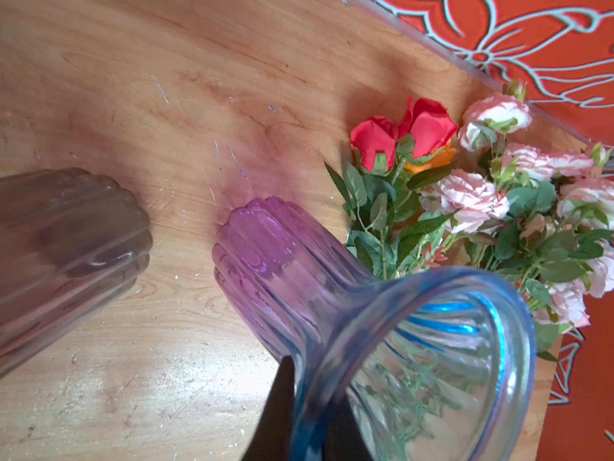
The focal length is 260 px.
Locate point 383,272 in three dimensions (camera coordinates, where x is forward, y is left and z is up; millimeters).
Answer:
(310, -92, -46)

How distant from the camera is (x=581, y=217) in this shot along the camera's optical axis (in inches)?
13.84

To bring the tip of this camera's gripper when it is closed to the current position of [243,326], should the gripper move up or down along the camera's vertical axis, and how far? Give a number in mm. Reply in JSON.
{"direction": "down", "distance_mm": 50}

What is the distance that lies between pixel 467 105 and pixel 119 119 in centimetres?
42.6

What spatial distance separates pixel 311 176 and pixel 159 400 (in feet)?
0.88

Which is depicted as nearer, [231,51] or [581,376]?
[231,51]

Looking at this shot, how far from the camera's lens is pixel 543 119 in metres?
0.43

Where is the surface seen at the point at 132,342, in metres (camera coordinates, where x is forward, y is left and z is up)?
(0.247, 0.166, -0.098)

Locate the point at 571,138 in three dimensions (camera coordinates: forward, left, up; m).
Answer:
(0.473, -0.487, 0.158)

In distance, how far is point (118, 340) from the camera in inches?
9.53

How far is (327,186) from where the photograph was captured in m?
0.30

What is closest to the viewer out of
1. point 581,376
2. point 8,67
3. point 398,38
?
point 8,67

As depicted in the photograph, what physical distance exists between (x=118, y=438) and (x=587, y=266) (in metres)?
0.59

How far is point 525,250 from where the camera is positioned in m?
0.37

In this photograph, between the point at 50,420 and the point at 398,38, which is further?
the point at 398,38

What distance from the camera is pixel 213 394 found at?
0.930 ft

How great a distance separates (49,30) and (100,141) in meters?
0.08

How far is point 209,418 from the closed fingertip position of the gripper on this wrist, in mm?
259

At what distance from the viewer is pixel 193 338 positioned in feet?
0.88

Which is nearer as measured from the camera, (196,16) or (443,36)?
(196,16)

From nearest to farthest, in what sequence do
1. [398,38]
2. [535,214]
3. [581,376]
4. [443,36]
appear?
1. [398,38]
2. [443,36]
3. [535,214]
4. [581,376]

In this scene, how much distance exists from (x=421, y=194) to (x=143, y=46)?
309 millimetres

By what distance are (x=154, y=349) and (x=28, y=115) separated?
0.21 m

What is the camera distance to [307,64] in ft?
0.90

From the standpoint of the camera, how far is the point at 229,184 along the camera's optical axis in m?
0.26

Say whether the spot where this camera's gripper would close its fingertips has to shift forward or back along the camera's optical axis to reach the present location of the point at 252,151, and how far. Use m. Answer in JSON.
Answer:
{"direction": "forward", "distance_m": 0.169}

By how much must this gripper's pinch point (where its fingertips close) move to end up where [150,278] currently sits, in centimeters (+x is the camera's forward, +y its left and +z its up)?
(14.9, 14.7, 0.6)
